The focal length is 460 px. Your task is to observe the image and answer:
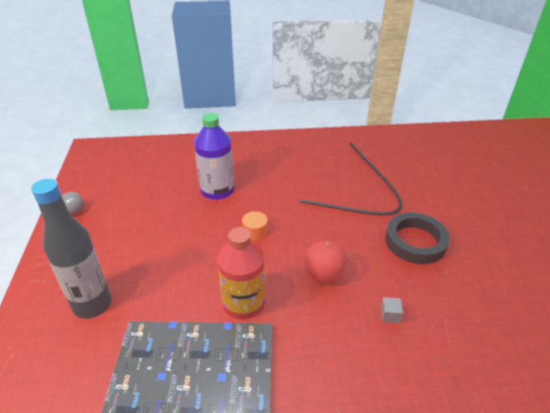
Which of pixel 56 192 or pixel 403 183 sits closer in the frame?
pixel 56 192

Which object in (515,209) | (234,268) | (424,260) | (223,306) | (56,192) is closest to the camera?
(56,192)

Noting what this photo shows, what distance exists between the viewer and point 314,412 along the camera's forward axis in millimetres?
588

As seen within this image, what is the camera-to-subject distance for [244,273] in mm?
630

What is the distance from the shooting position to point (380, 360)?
0.644 metres

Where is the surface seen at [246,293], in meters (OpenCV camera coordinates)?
(-0.040, 0.125, 0.657)

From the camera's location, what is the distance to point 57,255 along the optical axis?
0.605m

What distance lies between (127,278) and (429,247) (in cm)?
50.6

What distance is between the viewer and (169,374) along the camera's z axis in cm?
61.4

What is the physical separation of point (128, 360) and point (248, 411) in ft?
0.598

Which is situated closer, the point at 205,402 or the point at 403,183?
the point at 205,402

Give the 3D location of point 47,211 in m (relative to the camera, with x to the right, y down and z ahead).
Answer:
(-0.285, 0.007, 0.575)

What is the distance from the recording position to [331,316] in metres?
0.700

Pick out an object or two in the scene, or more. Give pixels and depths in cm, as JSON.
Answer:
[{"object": "bottle", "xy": [214, 159], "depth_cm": 84.7}]

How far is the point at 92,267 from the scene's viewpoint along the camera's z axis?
2.125 feet

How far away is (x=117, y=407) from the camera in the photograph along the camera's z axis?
580mm

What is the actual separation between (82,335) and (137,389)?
0.446ft

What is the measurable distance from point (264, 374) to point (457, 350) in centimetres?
27.8
